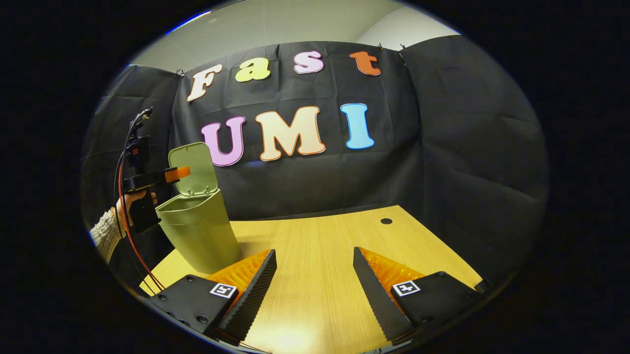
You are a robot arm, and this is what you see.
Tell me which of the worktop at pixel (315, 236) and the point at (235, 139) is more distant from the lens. point at (235, 139)
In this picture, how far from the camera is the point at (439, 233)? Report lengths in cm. 72.2
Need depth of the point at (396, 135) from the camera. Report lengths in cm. 77.9
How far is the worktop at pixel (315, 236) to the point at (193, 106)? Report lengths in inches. 43.7
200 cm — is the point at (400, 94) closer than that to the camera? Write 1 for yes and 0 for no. 1
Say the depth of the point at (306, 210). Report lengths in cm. 90.3
